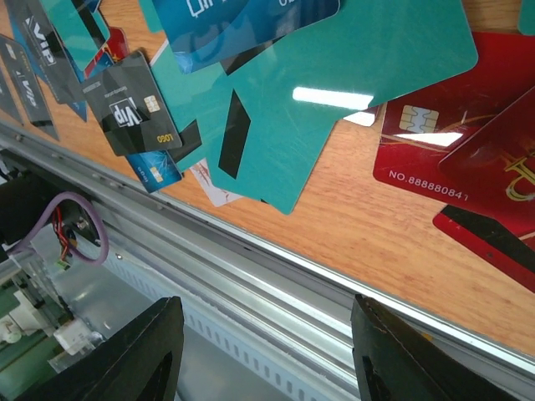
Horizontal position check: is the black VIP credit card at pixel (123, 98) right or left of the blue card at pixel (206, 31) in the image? Left.
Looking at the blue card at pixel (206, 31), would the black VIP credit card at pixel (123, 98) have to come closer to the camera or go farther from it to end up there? Closer.
